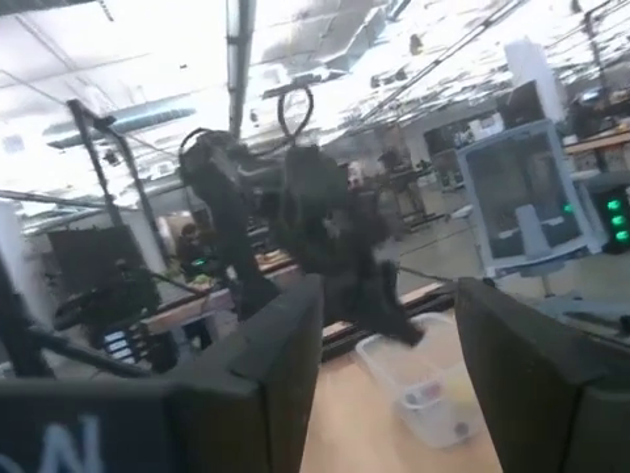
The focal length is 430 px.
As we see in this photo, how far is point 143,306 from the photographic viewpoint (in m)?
2.181

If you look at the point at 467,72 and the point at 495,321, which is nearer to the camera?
the point at 495,321

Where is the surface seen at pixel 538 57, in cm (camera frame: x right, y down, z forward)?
(217.6, -174.1, 392.0)

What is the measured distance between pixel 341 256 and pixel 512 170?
206.1cm

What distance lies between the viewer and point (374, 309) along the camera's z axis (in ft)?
1.474

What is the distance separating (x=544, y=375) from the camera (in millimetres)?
66

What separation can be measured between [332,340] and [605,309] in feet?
7.078

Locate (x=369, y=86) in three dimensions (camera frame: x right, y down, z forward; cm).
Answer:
(66.5, -181.5, 506.0)

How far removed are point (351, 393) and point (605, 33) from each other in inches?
178.08

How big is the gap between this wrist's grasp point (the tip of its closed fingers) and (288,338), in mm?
41

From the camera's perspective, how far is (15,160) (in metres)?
4.490

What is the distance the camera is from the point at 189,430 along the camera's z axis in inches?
1.41

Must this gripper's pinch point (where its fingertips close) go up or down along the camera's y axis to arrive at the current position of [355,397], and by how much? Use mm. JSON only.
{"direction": "down", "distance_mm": 219}

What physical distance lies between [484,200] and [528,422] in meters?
2.352

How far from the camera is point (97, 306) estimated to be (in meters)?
2.064

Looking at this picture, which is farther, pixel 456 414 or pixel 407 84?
pixel 407 84

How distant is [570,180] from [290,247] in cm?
211.8

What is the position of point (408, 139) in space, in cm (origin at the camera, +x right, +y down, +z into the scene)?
(111.9, -114.4, 494.6)

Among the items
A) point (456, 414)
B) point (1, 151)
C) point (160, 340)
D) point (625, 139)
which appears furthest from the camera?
point (1, 151)

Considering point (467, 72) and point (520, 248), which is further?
point (467, 72)

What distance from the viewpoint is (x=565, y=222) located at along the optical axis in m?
2.081

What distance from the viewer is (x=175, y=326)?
1.964m

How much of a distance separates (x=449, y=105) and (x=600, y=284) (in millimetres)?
2799

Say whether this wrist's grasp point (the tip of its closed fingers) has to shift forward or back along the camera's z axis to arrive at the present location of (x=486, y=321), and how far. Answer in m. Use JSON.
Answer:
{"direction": "back", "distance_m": 0.023}

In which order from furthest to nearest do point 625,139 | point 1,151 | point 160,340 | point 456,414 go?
1. point 1,151
2. point 625,139
3. point 160,340
4. point 456,414

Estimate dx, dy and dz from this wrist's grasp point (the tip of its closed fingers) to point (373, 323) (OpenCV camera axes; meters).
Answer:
(0.045, 0.077, 0.349)

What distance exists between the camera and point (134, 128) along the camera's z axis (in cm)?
488.6
